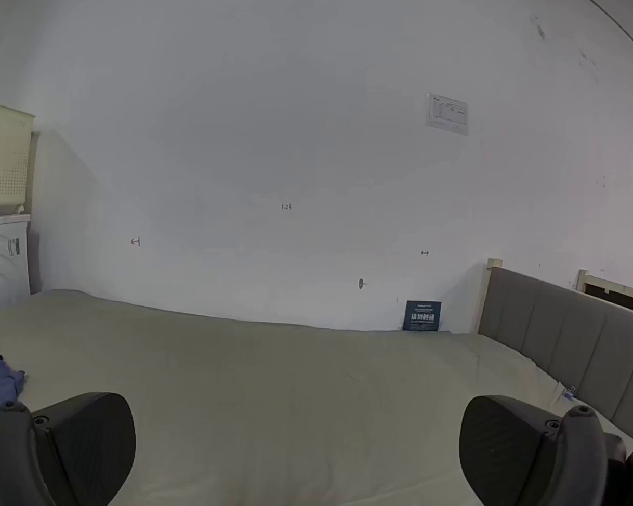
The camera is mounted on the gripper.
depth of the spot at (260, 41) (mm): 1045
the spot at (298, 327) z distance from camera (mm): 1142
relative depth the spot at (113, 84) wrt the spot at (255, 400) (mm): 385
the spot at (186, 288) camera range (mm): 1150
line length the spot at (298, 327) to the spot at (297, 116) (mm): 845
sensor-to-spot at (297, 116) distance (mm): 1105
